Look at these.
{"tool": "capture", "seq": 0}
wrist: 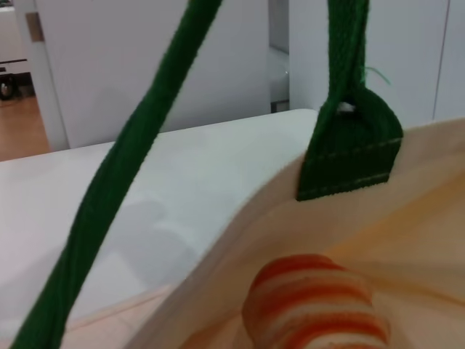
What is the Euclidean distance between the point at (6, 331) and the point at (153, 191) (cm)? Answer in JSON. {"answer_cm": 28.1}
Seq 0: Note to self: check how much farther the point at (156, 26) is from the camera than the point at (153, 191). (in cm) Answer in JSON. {"answer_cm": 13.3}
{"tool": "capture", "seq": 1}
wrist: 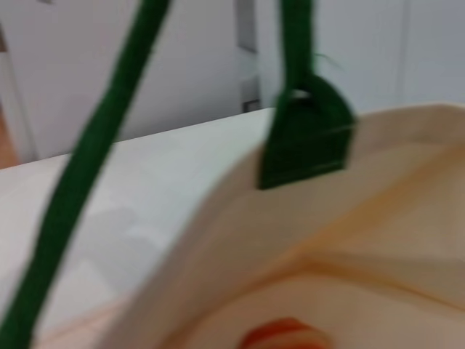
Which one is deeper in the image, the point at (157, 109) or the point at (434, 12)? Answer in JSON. {"answer": "point at (157, 109)"}
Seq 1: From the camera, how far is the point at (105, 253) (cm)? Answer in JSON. {"answer_cm": 52.3}
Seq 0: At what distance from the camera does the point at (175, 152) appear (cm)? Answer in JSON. {"answer_cm": 77.7}
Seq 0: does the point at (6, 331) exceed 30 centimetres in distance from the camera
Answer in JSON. {"answer": true}
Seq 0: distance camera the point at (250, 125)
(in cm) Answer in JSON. {"answer_cm": 86.7}
